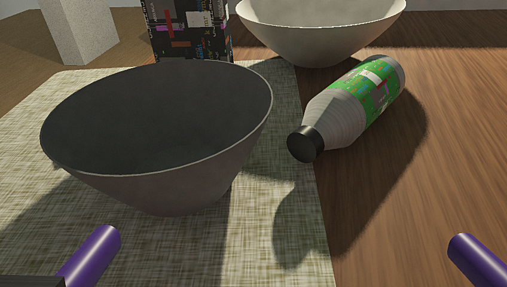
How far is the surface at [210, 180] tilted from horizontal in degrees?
64 degrees

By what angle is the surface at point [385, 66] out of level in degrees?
25 degrees

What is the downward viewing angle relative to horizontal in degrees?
36 degrees

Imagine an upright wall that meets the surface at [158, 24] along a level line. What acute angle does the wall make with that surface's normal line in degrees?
90 degrees

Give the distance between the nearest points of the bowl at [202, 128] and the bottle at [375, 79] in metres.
0.028 m

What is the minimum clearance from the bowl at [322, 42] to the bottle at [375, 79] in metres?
0.033 m

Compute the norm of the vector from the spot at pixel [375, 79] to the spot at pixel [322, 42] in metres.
0.098 m

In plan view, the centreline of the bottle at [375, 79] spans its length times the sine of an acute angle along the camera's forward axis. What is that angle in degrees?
50 degrees

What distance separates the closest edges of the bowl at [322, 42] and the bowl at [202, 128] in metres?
0.109 m

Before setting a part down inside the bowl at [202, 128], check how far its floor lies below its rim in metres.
0.075 m

